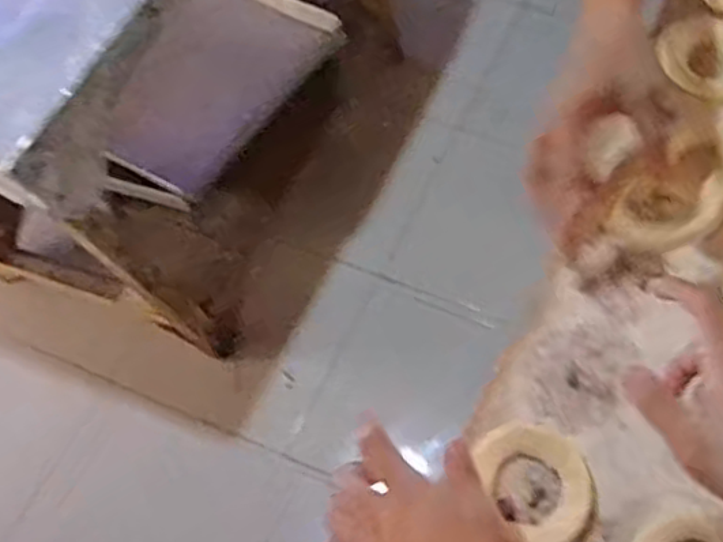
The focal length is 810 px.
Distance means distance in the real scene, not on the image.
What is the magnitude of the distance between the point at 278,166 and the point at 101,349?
1.606 feet

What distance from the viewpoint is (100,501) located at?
160.9cm

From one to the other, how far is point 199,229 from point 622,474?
4.001ft

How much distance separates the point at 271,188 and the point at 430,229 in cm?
36.2

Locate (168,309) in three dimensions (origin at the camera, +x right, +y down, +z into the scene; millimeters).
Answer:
(-340, 68, 1555)

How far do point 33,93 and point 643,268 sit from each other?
2.702ft

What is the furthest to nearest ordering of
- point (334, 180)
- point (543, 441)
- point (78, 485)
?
point (334, 180) > point (78, 485) > point (543, 441)

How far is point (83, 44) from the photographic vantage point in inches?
44.08

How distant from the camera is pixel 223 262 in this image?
5.424ft

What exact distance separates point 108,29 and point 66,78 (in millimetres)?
86

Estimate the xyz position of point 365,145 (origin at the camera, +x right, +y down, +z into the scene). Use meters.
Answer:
(0.014, -0.280, 1.821)

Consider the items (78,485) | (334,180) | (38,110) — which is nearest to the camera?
(38,110)

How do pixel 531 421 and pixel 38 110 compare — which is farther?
pixel 38 110

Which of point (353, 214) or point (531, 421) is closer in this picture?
point (531, 421)

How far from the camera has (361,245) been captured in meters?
1.780

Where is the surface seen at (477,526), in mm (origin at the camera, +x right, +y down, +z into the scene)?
(68, 148, 471)

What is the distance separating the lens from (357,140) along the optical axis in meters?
1.814

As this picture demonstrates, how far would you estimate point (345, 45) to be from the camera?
181.0cm

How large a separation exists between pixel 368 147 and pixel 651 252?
1.278 m

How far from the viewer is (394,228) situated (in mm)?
1816

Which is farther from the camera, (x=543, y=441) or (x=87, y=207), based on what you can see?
(x=87, y=207)

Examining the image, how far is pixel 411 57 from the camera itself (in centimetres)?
186.1

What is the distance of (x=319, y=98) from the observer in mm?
1796
